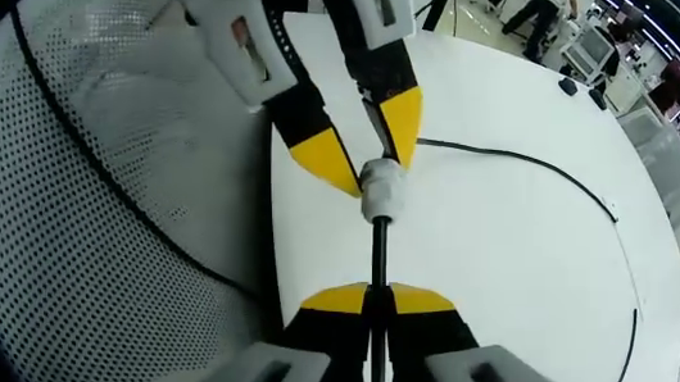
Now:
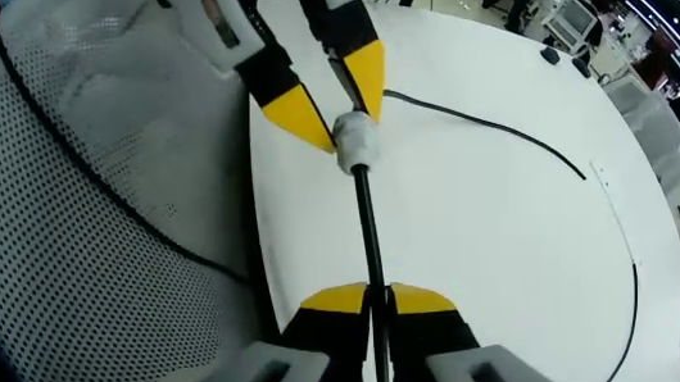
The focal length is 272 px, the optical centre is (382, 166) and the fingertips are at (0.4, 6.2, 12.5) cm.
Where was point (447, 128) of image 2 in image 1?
[471, 161]
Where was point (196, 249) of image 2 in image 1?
[206, 258]
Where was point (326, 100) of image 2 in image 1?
[354, 140]
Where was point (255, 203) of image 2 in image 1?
[273, 223]
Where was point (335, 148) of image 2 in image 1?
[361, 193]
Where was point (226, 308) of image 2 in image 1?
[232, 317]
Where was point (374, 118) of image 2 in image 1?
[403, 166]
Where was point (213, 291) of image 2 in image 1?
[220, 299]
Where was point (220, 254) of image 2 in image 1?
[230, 263]
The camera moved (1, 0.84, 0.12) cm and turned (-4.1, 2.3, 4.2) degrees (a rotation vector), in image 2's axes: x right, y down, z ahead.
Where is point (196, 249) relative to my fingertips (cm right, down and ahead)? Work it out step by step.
Match in image 1: (206, 258)
Lens distortion: too large to triangulate
Depth by eye ≈ 14.8 cm
Right of the camera ≈ -12.7 cm
Down from the camera ≈ 5.7 cm
From the fingertips = (right, down, depth) - fingertips = (-12.7, 5.7, 14.8) - (0.4, 6.2, 12.5) = (-13.1, -0.5, 2.3) cm
Would the fingertips close on that exact spot? no
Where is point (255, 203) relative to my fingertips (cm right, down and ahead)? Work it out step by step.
Match in image 1: (273, 223)
Lens distortion: too large to triangulate
Depth by eye ≈ 21.4 cm
Right of the camera ≈ -10.8 cm
Down from the camera ≈ 3.2 cm
From the fingertips = (right, down, depth) - fingertips = (-10.8, 3.2, 21.4) - (0.4, 6.2, 12.5) = (-11.2, -3.0, 8.9) cm
Would the fingertips close on that exact spot? no
